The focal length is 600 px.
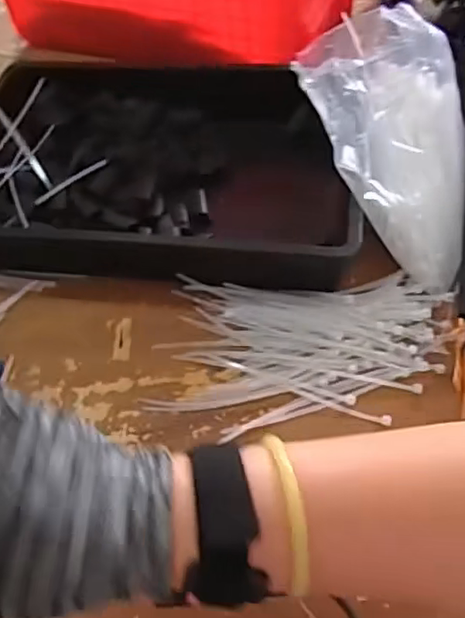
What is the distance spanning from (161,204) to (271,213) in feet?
0.334

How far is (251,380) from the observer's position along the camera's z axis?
1.479 feet

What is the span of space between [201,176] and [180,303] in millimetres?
141

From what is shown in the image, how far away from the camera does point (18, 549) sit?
0.218 meters

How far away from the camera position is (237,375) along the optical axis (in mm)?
456

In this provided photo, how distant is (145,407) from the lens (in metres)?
0.450

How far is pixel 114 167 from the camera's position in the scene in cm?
56.9

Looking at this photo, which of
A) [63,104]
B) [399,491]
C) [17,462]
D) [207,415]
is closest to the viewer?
[17,462]

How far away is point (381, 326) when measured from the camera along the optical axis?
46.0 centimetres

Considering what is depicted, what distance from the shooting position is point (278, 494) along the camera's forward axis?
9.75 inches

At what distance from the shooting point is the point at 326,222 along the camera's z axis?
0.533 m

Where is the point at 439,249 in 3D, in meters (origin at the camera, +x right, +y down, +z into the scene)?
(0.164, -0.047, 0.476)

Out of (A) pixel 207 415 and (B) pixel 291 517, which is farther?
(A) pixel 207 415

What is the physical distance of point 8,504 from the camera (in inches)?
8.56

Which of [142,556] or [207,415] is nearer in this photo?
[142,556]

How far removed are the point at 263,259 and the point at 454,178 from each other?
0.174 meters

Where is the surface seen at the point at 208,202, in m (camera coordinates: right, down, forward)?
(-0.022, -0.099, 0.558)

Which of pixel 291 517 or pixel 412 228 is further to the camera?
pixel 412 228

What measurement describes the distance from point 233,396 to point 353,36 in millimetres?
326

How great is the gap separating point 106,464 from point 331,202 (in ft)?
1.180

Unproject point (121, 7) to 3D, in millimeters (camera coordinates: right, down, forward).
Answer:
(-125, -338, 680)

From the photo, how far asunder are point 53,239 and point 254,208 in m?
0.181

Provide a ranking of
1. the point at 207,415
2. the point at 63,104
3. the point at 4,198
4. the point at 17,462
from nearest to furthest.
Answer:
1. the point at 17,462
2. the point at 207,415
3. the point at 4,198
4. the point at 63,104
